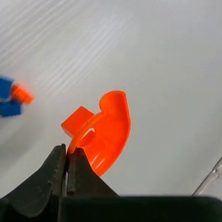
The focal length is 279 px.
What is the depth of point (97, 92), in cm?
25.9
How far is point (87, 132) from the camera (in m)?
0.15
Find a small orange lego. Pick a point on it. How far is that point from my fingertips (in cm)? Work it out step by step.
Where the fingertips would meet: at (69, 154), depth ≈ 14.9 cm
Small orange lego: at (22, 95), depth ≈ 21.5 cm
Ahead = object depth - fingertip depth = 21.5 - 14.9 = 6.6 cm
Right of the fingertips ≈ -3.9 cm
Down from the fingertips ≈ -3.7 cm
Total distance = √(ahead² + right² + down²) = √(6.6² + (-3.9)² + (-3.7)²) = 8.5 cm
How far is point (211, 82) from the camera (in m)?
0.35
